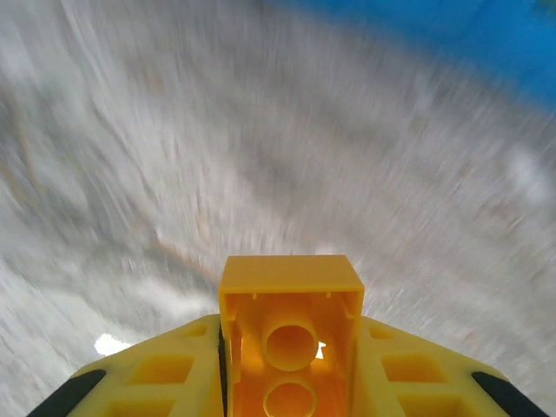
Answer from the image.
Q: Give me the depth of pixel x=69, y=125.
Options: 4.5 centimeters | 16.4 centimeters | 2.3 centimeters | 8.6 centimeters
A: 16.4 centimeters
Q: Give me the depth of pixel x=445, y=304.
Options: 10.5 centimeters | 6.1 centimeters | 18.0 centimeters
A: 18.0 centimeters
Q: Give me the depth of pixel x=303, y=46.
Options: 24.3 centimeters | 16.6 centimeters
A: 16.6 centimeters
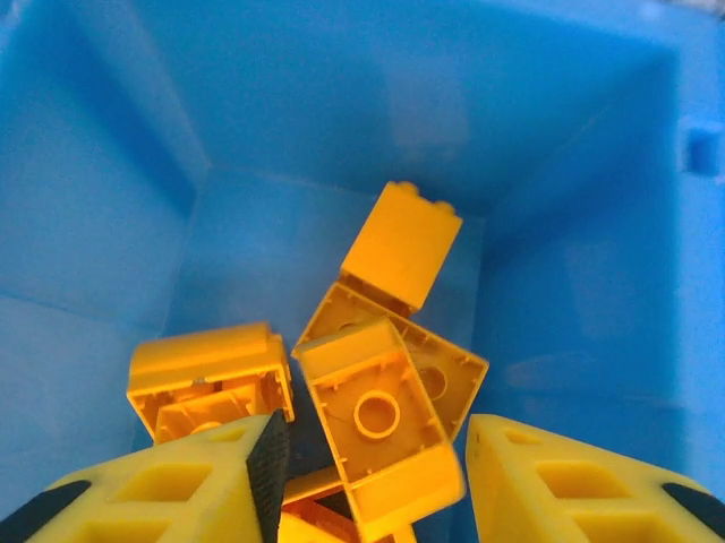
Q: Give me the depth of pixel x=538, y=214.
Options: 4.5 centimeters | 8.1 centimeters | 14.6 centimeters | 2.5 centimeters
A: 14.6 centimeters
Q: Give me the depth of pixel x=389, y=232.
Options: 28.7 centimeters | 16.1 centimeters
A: 16.1 centimeters
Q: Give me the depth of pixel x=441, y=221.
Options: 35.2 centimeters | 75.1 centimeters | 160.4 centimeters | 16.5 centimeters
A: 16.5 centimeters
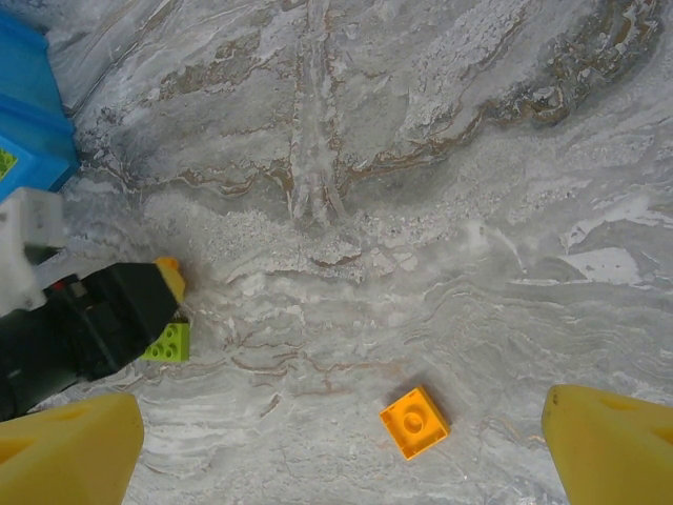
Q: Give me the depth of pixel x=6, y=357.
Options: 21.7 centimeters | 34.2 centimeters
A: 21.7 centimeters
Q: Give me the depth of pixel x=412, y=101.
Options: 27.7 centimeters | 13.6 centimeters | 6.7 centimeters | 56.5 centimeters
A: 27.7 centimeters
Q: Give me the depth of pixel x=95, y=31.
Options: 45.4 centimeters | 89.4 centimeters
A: 45.4 centimeters
